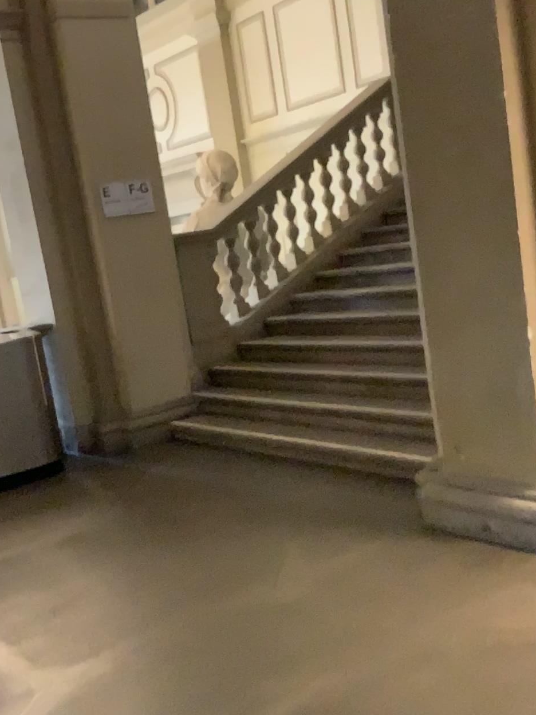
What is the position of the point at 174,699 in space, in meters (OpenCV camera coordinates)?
(-0.30, 1.09, 2.89)

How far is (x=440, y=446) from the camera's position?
13.5ft

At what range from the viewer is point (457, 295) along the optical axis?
12.7ft

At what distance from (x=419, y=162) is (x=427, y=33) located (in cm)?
50

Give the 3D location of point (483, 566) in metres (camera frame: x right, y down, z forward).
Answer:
(0.85, 0.83, 3.62)

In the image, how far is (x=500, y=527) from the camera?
3.81 meters

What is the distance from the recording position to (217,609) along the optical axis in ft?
11.7

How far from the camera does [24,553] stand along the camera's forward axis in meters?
4.58

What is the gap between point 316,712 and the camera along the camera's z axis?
2.68m

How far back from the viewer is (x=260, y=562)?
13.2 ft

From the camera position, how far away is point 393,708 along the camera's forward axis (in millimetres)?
2644

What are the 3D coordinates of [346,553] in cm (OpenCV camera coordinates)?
(34, 85, 397)

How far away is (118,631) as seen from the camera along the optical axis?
349cm
